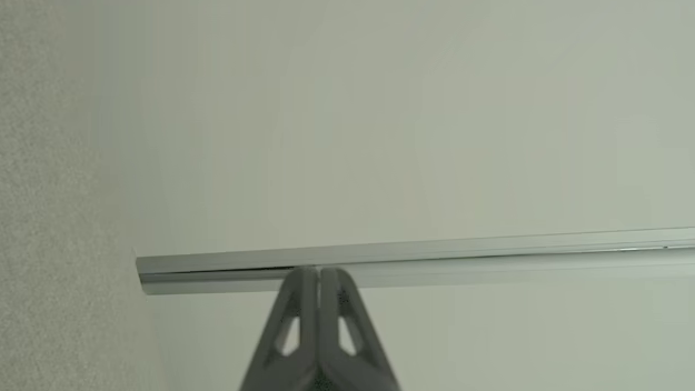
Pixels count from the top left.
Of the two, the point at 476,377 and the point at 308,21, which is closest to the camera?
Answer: point at 308,21
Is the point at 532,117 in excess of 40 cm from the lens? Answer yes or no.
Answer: Yes.
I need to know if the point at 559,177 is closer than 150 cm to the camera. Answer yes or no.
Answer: Yes.
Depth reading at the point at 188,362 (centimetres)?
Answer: 77.5
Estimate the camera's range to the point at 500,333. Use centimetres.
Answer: 76.8
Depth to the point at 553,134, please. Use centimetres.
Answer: 68.1
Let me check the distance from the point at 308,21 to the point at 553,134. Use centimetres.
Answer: 32.2
